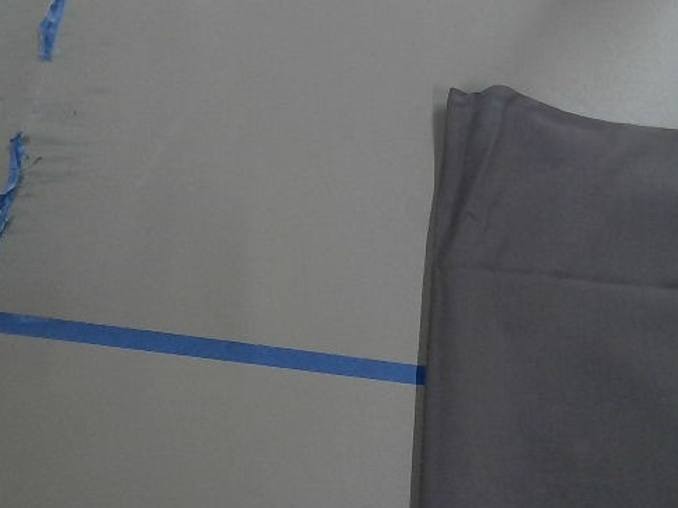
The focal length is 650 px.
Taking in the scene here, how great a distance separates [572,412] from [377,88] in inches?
8.27

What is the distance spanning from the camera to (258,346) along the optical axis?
0.329 meters

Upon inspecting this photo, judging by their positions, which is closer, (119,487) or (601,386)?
(119,487)

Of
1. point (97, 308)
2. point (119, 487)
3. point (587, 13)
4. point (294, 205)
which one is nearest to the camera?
point (119, 487)

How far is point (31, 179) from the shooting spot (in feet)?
1.123

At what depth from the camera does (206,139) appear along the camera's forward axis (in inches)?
14.17

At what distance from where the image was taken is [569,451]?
0.329 m

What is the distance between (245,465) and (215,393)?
37mm

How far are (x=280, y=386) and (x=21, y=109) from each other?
0.202 metres

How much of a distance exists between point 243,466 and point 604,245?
23.1 centimetres

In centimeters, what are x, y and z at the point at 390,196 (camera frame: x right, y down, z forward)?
(2.8, -3.2, 36.2)

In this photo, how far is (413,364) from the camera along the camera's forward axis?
1.098ft

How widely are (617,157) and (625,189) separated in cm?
2.1

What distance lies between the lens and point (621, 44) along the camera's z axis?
41.1 cm

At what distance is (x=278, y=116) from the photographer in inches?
14.53

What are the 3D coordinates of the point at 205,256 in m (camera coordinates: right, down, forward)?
(-0.069, 0.002, 0.340)

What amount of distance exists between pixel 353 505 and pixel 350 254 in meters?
0.127

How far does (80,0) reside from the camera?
377 mm

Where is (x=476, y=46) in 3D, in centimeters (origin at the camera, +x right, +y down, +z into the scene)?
(8.4, -12.6, 39.8)

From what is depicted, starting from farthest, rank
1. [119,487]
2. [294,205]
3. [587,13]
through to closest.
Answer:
[587,13] → [294,205] → [119,487]

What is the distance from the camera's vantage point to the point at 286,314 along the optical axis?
13.22 inches

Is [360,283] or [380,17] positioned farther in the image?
[380,17]

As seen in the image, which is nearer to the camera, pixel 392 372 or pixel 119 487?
pixel 119 487
